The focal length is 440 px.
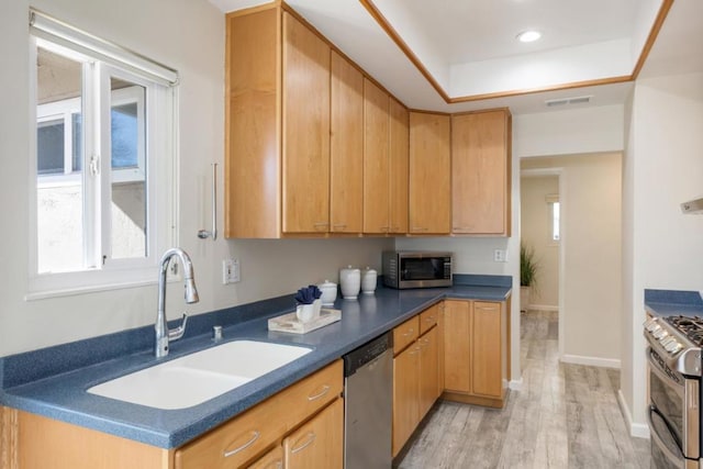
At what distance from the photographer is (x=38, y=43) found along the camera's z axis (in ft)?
4.69

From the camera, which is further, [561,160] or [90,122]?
[561,160]

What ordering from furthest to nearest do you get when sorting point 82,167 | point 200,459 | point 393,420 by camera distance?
1. point 393,420
2. point 82,167
3. point 200,459

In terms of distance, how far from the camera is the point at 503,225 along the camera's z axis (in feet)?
11.6

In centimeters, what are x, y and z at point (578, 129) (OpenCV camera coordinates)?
(184, -85, 357)

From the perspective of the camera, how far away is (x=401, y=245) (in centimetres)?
423

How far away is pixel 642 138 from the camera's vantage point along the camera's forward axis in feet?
9.46

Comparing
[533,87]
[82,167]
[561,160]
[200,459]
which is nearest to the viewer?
[200,459]

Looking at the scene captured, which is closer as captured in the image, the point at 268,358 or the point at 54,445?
the point at 54,445

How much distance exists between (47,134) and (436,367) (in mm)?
2744

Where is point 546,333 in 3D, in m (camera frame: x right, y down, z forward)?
(2.60, 1.32, 5.87)

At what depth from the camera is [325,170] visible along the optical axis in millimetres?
2312

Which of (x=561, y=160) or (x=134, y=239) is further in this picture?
(x=561, y=160)

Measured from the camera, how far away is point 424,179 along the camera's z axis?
363cm

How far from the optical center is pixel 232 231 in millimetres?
2053

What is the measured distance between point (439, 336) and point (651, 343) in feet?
4.60

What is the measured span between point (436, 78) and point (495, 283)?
5.99 ft

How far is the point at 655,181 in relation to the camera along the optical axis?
2852mm

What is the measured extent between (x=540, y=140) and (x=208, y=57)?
2.82m

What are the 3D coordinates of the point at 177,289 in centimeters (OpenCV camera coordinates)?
(-73, 23, 184)

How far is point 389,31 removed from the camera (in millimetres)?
2197

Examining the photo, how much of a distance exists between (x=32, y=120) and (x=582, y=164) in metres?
4.70

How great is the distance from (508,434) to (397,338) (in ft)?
3.97
